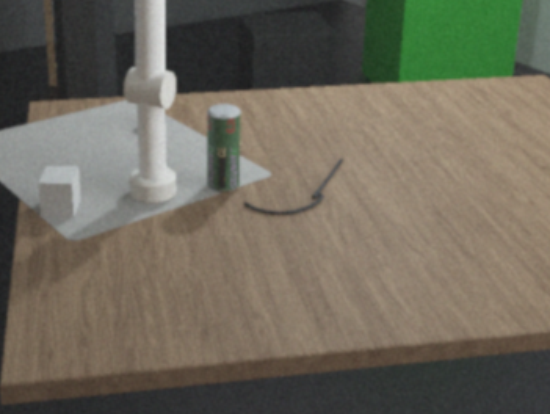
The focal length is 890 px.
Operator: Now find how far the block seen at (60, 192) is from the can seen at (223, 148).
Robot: 0.26 metres.
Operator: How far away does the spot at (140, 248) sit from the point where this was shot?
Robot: 1.27 metres.
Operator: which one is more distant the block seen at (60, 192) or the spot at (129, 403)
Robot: The spot at (129, 403).
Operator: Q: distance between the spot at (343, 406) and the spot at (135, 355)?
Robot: 1.37 metres.
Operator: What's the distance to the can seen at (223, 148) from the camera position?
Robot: 1.40 metres.
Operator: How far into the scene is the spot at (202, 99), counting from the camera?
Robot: 1.81 metres.
